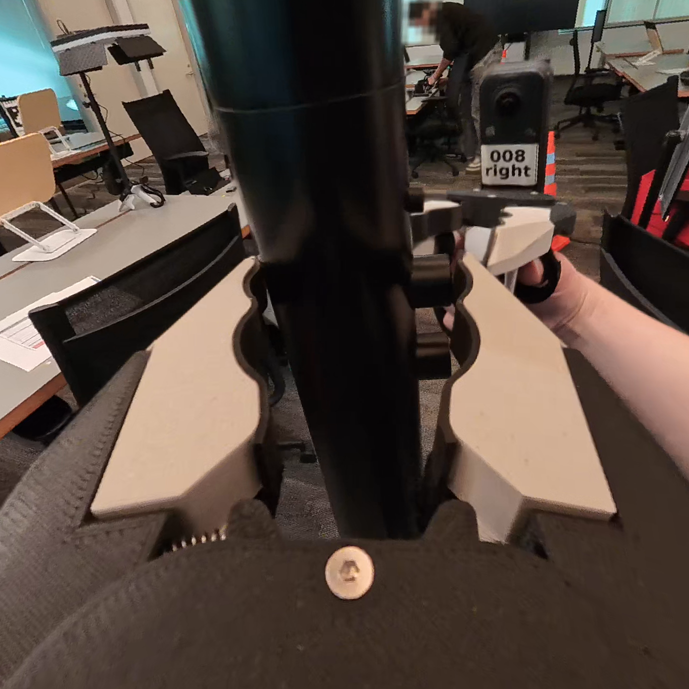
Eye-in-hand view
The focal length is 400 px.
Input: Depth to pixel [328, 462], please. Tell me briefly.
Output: About 170 mm from the camera.
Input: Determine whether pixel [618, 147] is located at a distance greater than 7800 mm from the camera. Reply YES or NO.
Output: NO
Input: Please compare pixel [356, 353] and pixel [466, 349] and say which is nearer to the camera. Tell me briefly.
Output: Pixel [466, 349], it seems.
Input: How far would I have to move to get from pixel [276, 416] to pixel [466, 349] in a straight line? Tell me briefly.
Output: Estimated: 1686 mm.
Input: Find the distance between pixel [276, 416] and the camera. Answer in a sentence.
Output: It's 1735 mm away.
